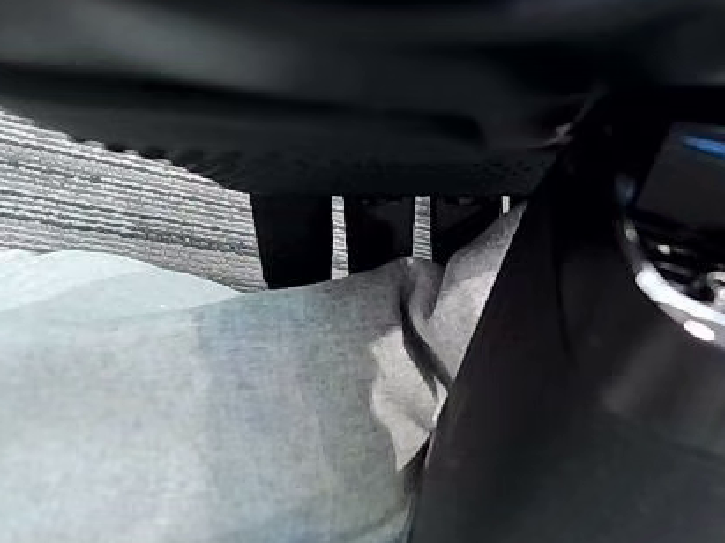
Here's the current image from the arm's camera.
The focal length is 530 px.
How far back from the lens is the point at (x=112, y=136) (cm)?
7.2 cm.
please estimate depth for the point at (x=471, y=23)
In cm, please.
5.0 cm.
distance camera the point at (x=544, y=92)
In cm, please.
5.7 cm.
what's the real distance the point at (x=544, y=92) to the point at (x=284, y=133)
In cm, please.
3.1 cm.
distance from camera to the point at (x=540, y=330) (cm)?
6.3 cm.
